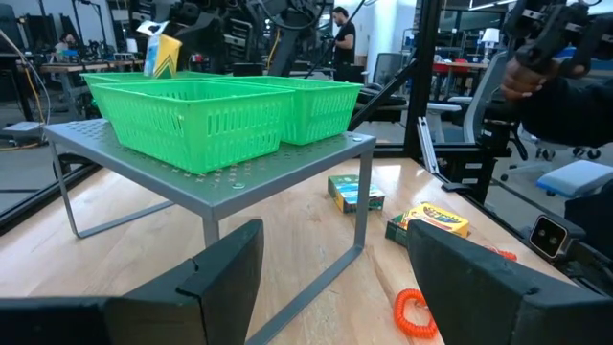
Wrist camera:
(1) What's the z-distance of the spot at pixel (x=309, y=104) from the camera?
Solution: Approximately 28.7 cm.
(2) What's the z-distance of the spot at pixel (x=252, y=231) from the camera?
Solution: Approximately 9.3 cm.
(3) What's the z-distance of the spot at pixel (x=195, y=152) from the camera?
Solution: Approximately 21.9 cm.
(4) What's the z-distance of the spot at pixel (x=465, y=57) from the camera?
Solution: Approximately 357.8 cm.
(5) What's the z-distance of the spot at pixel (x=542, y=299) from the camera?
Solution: Approximately 5.6 cm.
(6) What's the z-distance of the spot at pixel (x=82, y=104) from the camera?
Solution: Approximately 400.8 cm.
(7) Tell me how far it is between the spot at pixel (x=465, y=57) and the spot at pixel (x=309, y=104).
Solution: About 398.0 cm apart.
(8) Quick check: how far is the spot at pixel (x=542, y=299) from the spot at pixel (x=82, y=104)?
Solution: Looks like 505.0 cm.
